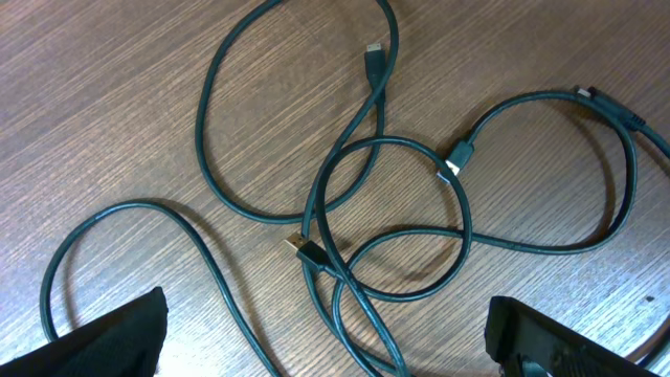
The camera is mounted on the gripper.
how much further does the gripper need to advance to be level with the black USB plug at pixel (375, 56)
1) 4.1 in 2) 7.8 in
2) 7.8 in
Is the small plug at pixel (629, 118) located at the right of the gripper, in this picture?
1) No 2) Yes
2) Yes
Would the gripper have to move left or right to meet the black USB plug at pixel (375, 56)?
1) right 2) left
1) right
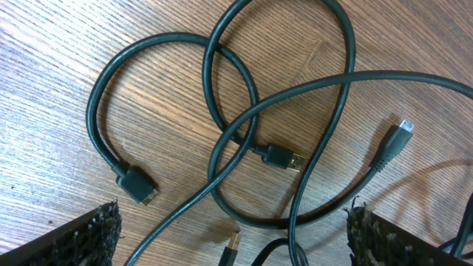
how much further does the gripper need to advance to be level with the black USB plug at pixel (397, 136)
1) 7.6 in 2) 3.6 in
2) 3.6 in
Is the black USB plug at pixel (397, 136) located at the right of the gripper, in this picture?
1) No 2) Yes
2) Yes
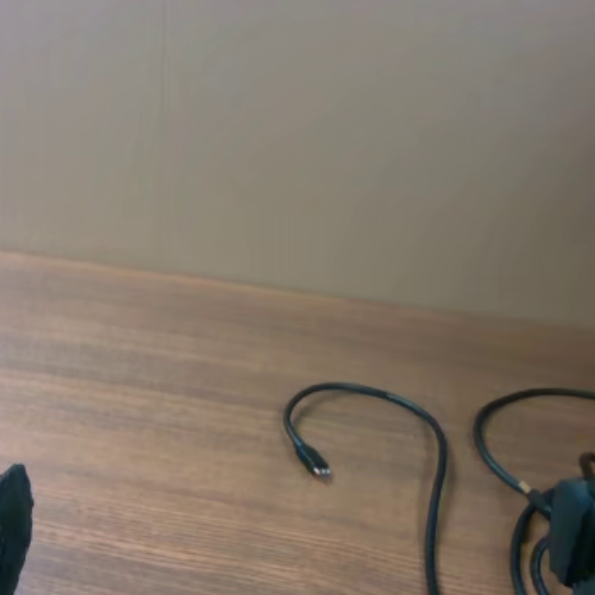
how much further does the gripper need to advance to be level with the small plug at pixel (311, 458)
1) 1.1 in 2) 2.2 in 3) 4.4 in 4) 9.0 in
4) 9.0 in
